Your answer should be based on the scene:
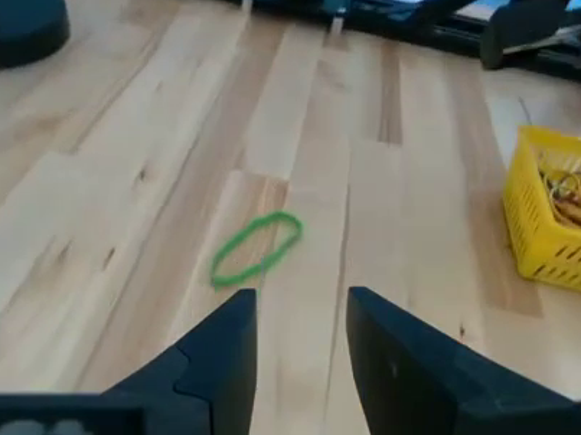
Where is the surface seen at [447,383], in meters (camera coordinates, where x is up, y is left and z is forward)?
(-0.023, -0.021, 0.064)

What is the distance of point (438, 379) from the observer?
0.066 meters

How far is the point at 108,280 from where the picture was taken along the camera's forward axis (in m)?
0.264

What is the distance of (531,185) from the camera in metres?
0.317

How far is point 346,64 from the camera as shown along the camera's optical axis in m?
0.502

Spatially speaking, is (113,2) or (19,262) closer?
(19,262)

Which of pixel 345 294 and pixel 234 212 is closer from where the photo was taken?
pixel 345 294

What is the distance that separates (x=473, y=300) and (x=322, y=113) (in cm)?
21.1

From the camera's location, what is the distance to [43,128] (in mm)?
344

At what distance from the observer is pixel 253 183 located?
344 millimetres

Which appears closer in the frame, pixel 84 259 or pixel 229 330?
pixel 229 330

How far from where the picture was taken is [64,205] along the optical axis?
29.6 cm

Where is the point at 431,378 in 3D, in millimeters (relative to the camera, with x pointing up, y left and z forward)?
(-23, -20, 66)

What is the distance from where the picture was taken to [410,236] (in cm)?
33.4

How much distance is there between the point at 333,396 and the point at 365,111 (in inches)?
11.02

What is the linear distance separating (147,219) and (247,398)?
0.238m

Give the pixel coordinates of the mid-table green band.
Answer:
[255,245]

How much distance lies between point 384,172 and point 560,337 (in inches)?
6.61
